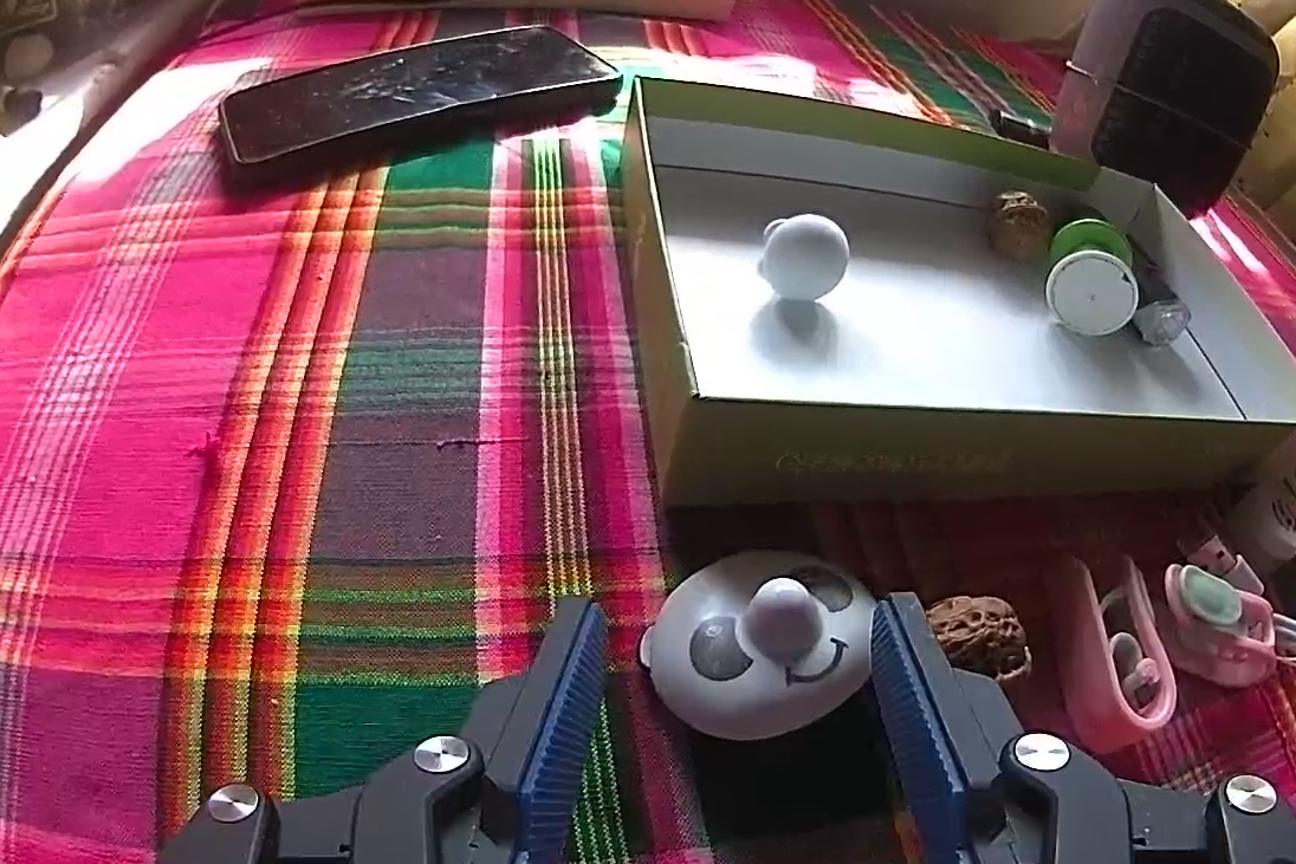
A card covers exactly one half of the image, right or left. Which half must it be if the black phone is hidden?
left
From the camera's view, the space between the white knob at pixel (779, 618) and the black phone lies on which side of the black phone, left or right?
right
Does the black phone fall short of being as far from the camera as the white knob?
no
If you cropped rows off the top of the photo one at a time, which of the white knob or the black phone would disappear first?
the black phone
